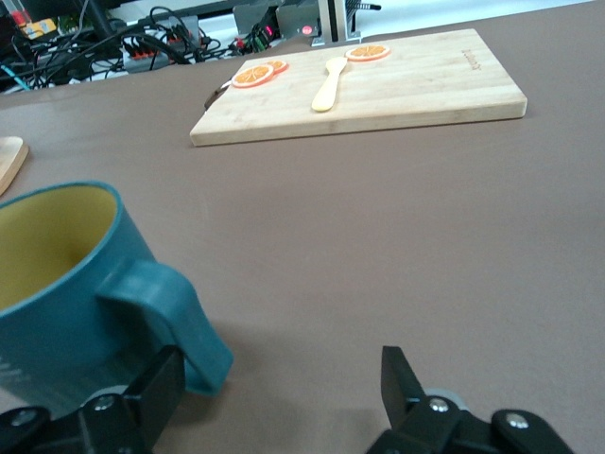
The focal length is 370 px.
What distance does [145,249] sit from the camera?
0.518 ft

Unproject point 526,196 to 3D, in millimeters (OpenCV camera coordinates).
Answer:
(153, -24, 252)

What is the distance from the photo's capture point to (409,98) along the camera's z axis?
361 millimetres

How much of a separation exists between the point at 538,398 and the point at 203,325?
146 mm

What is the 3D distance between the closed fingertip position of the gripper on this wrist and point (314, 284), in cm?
7.0

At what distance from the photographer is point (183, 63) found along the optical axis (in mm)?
678

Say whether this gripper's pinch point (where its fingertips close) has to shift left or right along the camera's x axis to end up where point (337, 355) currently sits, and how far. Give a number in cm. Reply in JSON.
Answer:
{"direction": "right", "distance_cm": 2.7}

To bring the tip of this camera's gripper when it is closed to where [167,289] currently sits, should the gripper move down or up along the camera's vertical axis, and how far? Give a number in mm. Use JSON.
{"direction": "up", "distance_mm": 41}

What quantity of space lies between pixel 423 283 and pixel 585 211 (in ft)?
0.397

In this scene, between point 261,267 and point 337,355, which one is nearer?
point 337,355

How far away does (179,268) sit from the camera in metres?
0.259

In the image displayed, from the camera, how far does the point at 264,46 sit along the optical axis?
2.211 ft

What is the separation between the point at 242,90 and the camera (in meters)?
0.463

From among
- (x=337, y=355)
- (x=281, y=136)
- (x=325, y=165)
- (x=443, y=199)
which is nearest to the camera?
(x=337, y=355)

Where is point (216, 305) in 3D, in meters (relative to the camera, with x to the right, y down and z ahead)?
(-0.055, 0.046, 0.227)

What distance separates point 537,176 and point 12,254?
32.8 centimetres

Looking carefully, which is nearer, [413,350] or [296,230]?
[413,350]

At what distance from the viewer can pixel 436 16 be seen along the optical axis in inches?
25.75

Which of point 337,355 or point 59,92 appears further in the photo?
point 59,92

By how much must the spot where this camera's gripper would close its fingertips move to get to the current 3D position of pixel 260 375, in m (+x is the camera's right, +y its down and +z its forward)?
(-0.013, 0.012, 0.022)

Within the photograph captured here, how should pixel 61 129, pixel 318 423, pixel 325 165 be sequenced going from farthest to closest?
1. pixel 61 129
2. pixel 325 165
3. pixel 318 423

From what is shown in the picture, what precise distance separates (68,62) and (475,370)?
917 millimetres

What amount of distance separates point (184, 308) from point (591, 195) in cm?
26.4

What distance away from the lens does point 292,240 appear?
0.260m

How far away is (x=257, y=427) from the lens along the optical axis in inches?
6.59

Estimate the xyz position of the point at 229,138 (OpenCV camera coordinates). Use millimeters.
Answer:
(-80, -98, 386)

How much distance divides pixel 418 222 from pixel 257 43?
55.9 centimetres
